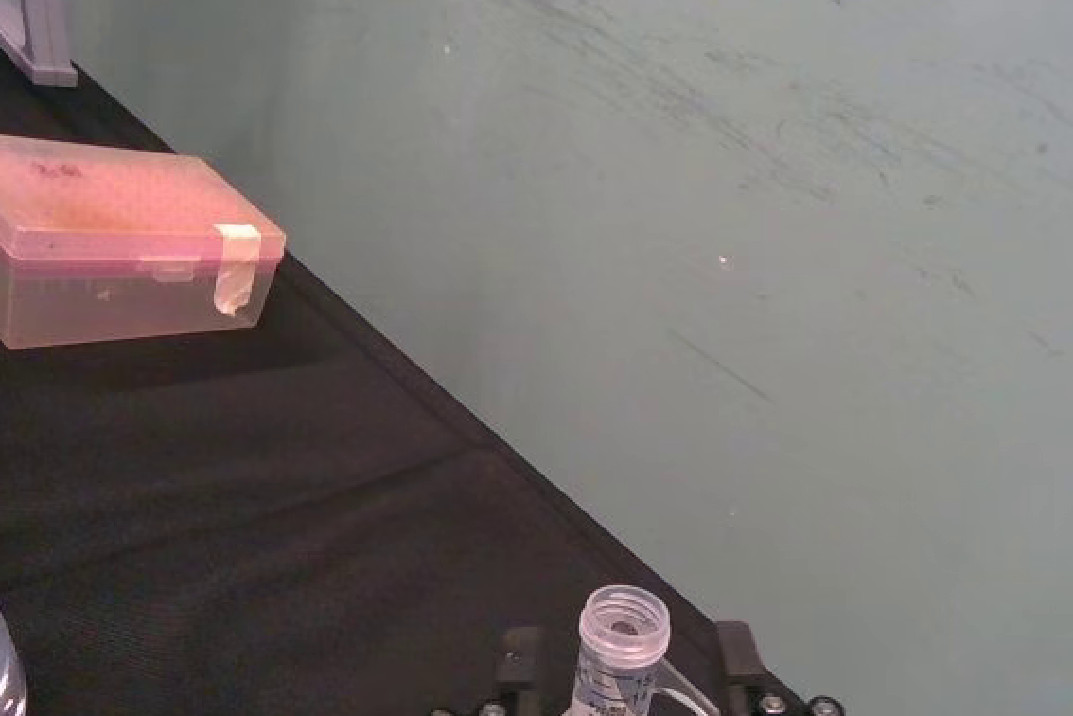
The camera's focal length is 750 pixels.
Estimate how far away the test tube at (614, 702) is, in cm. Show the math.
Actual span ≈ 1.5 cm
Endpoints: (573, 697), (648, 707)
Apparent span = √((648 − 573)² + (707 − 697)²) = 76 px
Depth = focal length × actual span / apparent span = 750 × 1.5 / 76 = 14.8 cm
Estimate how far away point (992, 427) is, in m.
0.593
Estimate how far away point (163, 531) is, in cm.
26.3
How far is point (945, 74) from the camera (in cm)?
56.2
